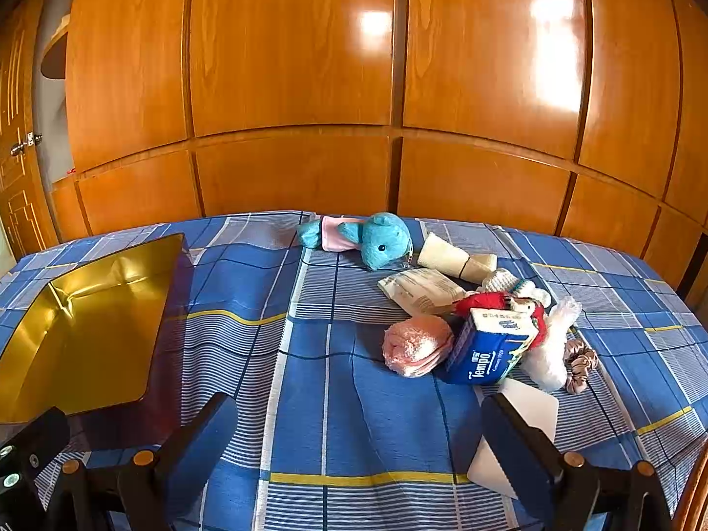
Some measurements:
If the camera's view of one object were obstructed by the other after lining them up, which would be getting obstructed, the blue Tempo tissue pack or the blue plush toy?
The blue plush toy.
If you stood in front of the camera looking at it, would the blue Tempo tissue pack be on your left?
Yes.
If I pad the canvas so the blue Tempo tissue pack ends up centred, which side needs no padding, left or right?
Left.
A list sorted from nearest to farthest from the camera puts the blue plush toy before the blue Tempo tissue pack. Is that order wrong or correct?
Wrong.
